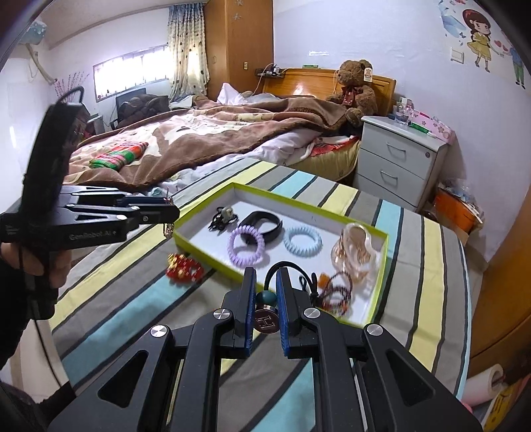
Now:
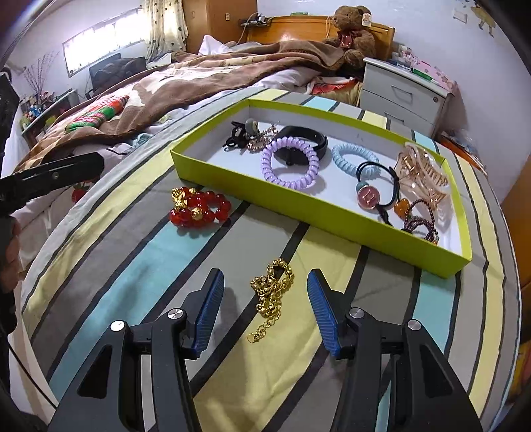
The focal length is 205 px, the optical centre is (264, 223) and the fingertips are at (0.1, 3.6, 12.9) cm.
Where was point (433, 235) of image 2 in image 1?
[347, 301]
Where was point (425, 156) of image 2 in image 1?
[362, 236]
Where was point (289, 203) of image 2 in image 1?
[234, 275]
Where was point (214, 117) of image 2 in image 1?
[205, 198]
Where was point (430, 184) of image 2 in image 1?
[350, 264]
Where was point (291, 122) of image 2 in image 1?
[262, 205]
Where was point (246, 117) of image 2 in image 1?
[230, 197]
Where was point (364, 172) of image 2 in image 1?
[303, 252]
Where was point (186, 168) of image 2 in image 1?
[179, 240]
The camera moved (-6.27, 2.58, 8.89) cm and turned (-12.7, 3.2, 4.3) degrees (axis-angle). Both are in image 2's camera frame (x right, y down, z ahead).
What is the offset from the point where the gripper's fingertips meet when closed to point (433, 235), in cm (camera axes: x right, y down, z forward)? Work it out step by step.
Same point in image 1: (347, 301)
Lens distortion: too large to triangulate
Depth by eye ~ 13.2 cm
Right of the camera ~ 14.8 cm
Down from the camera ~ 1.1 cm
From the fingertips = (right, down, depth) - fingertips = (14.8, 1.1, 13.2) - (0.1, 3.6, 12.9) = (14.7, -2.5, 0.3) cm
Would the fingertips close on that exact spot? no
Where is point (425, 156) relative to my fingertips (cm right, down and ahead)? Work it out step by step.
Same point in image 1: (362, 236)
Lens distortion: too large to triangulate
Depth by eye ~ 16.6 cm
Right of the camera ~ 18.0 cm
Down from the camera ~ -7.5 cm
From the fingertips = (right, down, depth) - fingertips = (18.0, -7.5, 16.6) - (0.1, 3.6, 12.9) = (17.9, -11.1, 3.7) cm
Would the fingertips close on that exact spot? no
